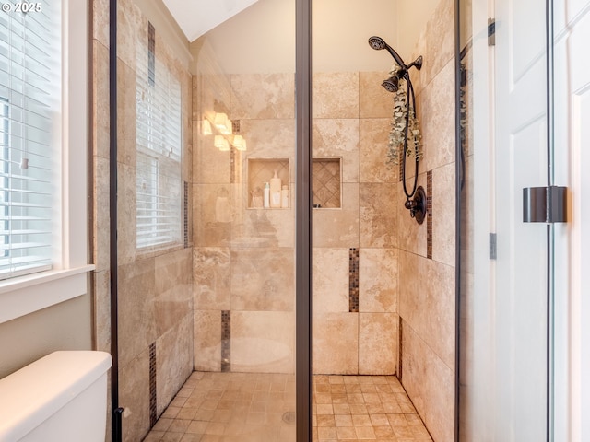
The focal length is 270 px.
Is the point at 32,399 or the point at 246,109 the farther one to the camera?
the point at 246,109

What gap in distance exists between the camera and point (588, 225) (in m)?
0.64

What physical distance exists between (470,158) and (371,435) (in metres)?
1.39

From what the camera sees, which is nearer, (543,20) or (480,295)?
(543,20)

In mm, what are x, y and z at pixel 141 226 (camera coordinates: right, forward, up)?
(-605, 1080, -20)

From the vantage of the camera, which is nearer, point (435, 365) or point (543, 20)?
point (543, 20)

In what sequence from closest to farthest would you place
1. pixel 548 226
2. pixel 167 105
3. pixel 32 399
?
pixel 32 399, pixel 548 226, pixel 167 105

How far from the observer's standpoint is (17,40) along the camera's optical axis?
742mm

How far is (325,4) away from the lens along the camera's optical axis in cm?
192

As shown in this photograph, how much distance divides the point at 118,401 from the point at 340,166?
5.60 ft

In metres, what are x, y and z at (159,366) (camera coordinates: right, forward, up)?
(-0.53, 1.07, -0.57)

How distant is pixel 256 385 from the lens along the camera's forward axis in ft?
3.34

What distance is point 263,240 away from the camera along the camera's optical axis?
39.9 inches

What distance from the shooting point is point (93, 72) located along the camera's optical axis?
95 centimetres

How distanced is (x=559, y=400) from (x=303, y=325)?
2.33 feet

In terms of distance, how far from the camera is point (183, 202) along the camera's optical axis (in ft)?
3.47

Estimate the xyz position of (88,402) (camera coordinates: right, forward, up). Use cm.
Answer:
(-54, 71, -47)

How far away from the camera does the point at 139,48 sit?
3.49 feet

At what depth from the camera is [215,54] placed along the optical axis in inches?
40.1

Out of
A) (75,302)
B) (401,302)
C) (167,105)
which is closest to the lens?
(75,302)

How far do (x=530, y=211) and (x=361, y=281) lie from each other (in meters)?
1.25

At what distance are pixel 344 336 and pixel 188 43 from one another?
1.88m

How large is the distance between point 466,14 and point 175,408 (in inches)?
75.0
